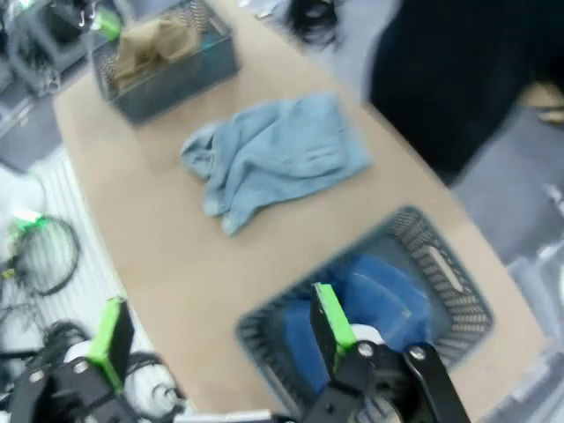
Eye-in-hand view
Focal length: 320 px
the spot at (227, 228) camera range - 52.5 cm
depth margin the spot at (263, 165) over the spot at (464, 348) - 16.2 cm
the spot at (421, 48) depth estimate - 50.5 cm
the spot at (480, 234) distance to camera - 51.5 cm
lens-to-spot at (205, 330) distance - 50.1 cm
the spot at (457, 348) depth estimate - 37.9 cm
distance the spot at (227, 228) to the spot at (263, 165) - 12.0 cm
